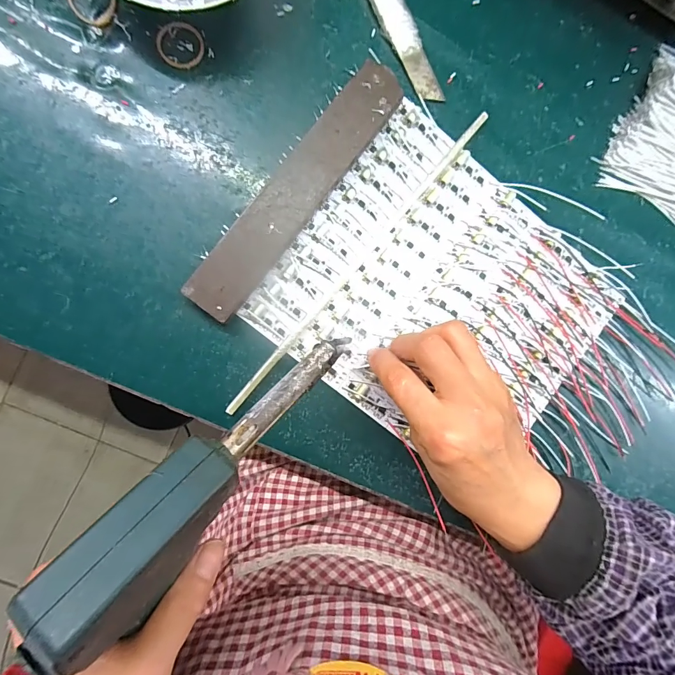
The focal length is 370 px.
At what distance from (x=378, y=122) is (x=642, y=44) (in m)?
0.24

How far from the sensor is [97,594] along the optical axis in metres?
0.12

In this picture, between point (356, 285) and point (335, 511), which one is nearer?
point (356, 285)

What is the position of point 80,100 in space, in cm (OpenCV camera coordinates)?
(-16.5, -15.2, 23.9)

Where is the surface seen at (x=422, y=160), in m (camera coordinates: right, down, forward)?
(0.062, -0.129, 0.272)

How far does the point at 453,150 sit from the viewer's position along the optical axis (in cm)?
27.0

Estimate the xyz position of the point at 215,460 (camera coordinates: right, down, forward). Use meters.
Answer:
(-0.051, 0.052, 0.156)

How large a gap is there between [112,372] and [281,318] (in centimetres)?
11.8

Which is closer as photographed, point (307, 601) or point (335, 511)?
point (307, 601)

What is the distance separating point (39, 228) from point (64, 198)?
0.02 metres

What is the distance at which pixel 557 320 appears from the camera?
0.936 ft

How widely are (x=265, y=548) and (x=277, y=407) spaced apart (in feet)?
0.71

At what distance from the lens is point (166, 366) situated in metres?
0.25

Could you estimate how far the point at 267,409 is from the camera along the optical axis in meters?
0.18

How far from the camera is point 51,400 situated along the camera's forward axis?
3.035 feet

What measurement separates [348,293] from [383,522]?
0.21m

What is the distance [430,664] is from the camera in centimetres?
19.5

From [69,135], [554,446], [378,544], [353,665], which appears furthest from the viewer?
[378,544]

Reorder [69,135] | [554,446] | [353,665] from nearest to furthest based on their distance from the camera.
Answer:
[353,665], [69,135], [554,446]

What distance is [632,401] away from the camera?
0.30 metres

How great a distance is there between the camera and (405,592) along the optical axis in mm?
297

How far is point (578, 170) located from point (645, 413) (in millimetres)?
201

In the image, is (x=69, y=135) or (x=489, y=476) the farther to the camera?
(x=69, y=135)
